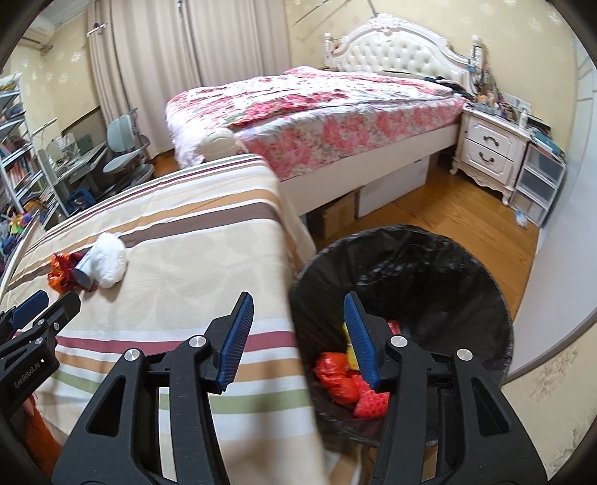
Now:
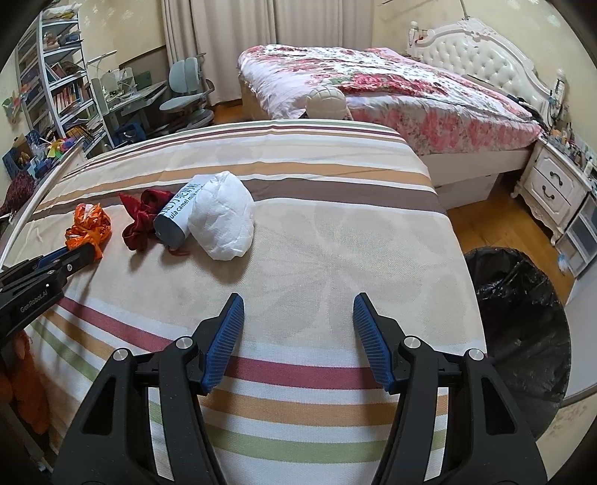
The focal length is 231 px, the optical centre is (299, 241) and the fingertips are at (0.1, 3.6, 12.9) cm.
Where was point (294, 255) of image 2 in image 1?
[144, 276]
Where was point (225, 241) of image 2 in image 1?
[103, 275]
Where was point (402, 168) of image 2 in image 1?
[242, 190]
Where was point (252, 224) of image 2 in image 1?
[121, 261]
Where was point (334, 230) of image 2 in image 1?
[170, 254]
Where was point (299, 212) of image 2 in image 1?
[153, 247]
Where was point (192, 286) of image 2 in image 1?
[97, 306]
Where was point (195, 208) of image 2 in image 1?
[90, 259]
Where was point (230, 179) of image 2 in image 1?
[105, 237]
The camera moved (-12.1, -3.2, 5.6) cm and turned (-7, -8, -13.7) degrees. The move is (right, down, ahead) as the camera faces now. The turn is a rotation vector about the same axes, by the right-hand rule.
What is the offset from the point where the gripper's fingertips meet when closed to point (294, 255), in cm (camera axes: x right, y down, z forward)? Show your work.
In image 1: (144, 276)
Lens distortion: too large to triangulate
Depth: about 15.0 cm
Right of the camera = (x - centre x) * depth / focal length = (294 - 299) * 15.0 / 231 = -0.3 cm
Down from the camera = (y - centre y) * depth / focal length = (255 - 241) * 15.0 / 231 = 0.9 cm
From the fingertips = (right, down, depth) - fingertips = (-0.3, 0.9, 15.0) - (0.1, 3.6, 12.9) = (-0.4, -2.7, 2.1) cm
Is that point where the fingertips would close? no
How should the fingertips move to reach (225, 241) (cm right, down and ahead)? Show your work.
In image 1: (103, 275)
Lens distortion: too large to triangulate
Depth: about 13.1 cm
Right of the camera: about -4.4 cm
Down from the camera: about 0.0 cm
From the fingertips = (right, down, depth) - fingertips = (-4.4, 0.0, 13.1) - (0.1, 3.6, 12.9) = (-4.5, -3.6, 0.2) cm
Is that point where the fingertips would close? no
